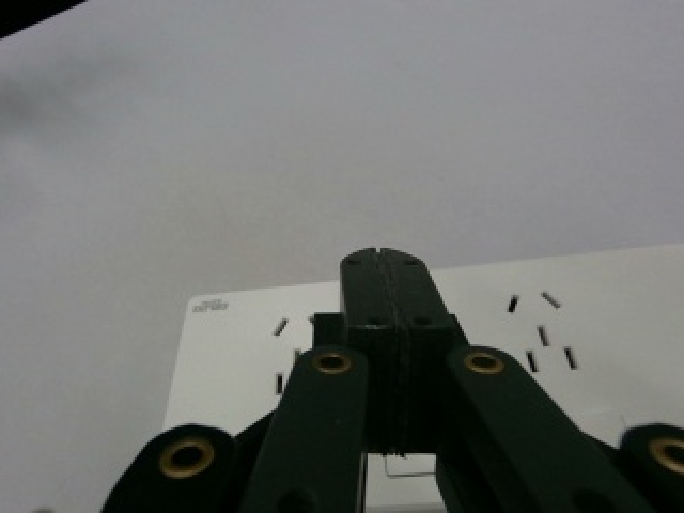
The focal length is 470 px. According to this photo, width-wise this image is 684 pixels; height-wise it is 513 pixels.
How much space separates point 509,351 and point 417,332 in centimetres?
9.7

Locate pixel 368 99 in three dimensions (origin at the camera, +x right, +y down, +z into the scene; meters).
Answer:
(0.018, -0.103, 0.306)

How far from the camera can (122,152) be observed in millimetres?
310

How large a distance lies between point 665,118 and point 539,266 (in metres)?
0.149

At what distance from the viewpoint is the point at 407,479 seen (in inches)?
5.53

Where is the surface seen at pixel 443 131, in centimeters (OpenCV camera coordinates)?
(6.0, -7.4, 27.5)

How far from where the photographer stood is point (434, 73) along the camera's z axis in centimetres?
31.3

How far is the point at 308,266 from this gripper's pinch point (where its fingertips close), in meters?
0.117

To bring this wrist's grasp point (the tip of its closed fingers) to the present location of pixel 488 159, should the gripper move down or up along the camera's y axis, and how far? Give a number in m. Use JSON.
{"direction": "up", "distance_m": 0.060}

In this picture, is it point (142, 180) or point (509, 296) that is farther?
point (142, 180)

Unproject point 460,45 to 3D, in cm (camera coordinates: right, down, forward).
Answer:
(8.4, -14.9, 32.9)

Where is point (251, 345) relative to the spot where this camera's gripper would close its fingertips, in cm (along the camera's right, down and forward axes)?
(-4.2, 2.7, 6.5)

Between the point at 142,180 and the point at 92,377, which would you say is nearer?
the point at 92,377

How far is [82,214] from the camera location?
27.7 centimetres

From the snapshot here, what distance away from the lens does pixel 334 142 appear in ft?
0.928

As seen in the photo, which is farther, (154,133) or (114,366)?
(154,133)

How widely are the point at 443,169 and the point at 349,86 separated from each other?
107mm

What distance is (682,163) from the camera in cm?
23.3

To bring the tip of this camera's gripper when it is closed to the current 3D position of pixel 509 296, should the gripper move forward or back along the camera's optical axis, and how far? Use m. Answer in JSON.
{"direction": "forward", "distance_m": 0.062}

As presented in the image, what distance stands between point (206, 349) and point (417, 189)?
13.7cm

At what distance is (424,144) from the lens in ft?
0.886

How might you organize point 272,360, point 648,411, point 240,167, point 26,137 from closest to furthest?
point 648,411 → point 272,360 → point 240,167 → point 26,137

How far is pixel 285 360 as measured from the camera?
0.171 metres

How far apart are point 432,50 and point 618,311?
0.784 feet

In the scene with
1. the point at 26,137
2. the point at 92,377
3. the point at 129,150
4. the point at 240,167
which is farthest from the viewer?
the point at 26,137

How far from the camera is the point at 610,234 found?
0.700ft

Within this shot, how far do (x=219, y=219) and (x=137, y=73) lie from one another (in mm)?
200
